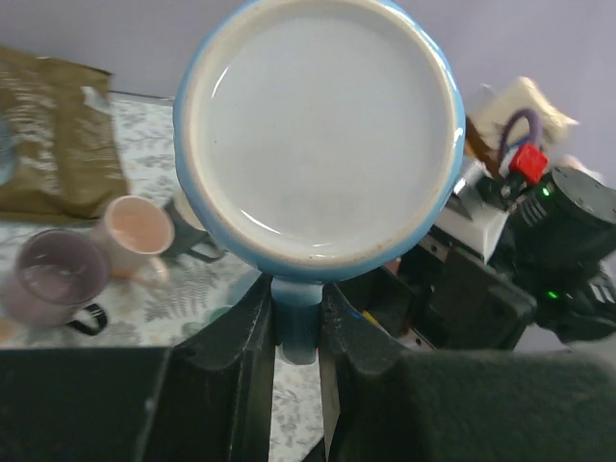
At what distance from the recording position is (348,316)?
0.096 m

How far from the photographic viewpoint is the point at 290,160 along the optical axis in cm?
11.0

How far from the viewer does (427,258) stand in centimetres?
28.2

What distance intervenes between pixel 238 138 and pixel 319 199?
30mm

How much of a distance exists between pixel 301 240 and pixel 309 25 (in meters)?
0.063

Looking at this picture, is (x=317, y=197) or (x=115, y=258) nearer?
(x=317, y=197)

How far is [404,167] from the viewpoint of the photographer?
11.0 cm

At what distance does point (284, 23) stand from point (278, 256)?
0.224ft

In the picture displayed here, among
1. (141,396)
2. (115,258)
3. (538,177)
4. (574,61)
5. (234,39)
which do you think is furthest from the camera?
(574,61)

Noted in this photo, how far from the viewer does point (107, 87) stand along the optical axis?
60.9 centimetres

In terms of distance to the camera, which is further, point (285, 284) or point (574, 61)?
point (574, 61)

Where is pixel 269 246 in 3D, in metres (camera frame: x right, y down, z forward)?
(-0.009, 0.003, 0.106)

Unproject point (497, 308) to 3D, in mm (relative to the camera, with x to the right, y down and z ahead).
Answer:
(112, 42, 214)

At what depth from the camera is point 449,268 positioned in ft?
0.816

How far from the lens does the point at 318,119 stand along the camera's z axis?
110 mm

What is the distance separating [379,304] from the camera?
0.316m

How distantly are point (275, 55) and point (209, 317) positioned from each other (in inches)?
21.47

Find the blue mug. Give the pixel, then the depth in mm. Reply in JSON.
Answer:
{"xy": [318, 135], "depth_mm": 110}
